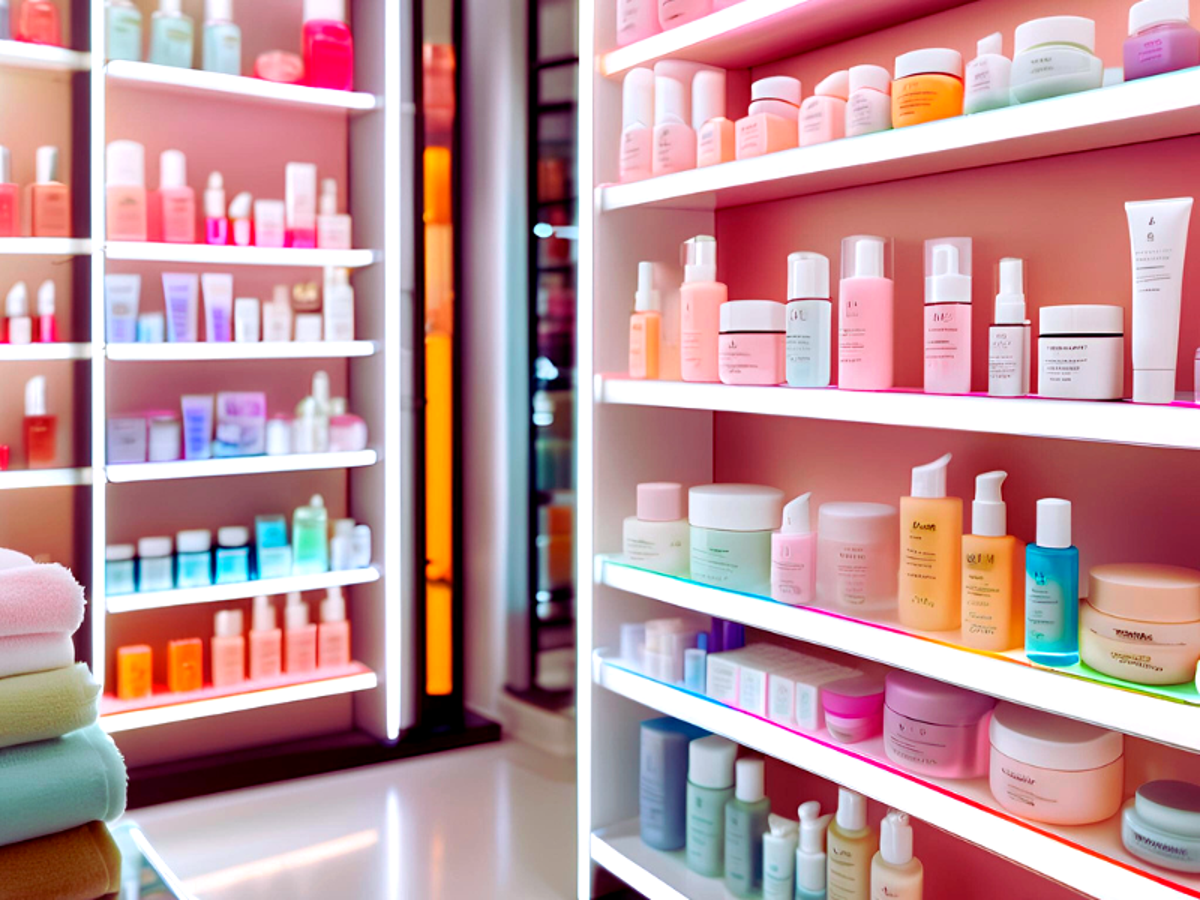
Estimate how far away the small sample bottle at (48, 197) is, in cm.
209.4
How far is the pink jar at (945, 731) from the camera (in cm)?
129.9
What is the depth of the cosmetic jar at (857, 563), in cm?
139.1
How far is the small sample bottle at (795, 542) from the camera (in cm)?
143.2
